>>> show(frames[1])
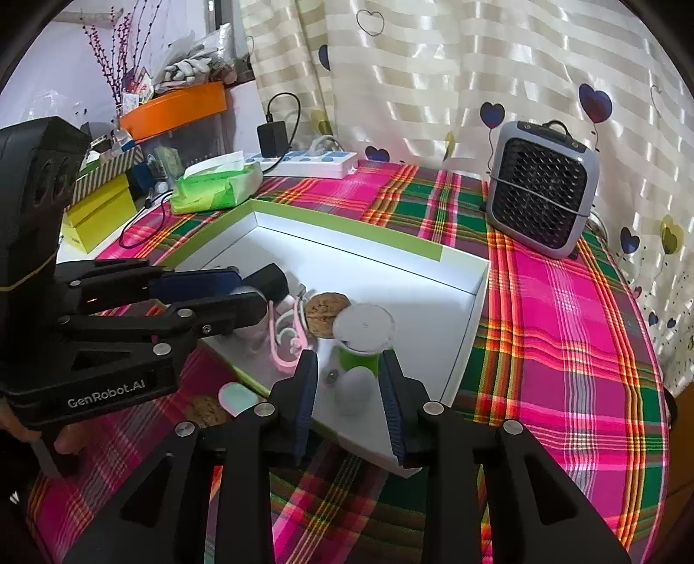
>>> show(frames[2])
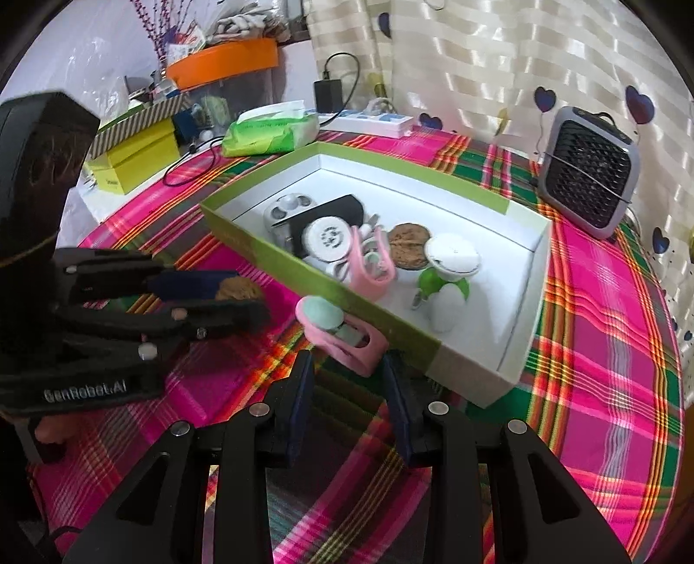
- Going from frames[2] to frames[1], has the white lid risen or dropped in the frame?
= dropped
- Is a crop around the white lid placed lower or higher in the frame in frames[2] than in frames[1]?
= higher
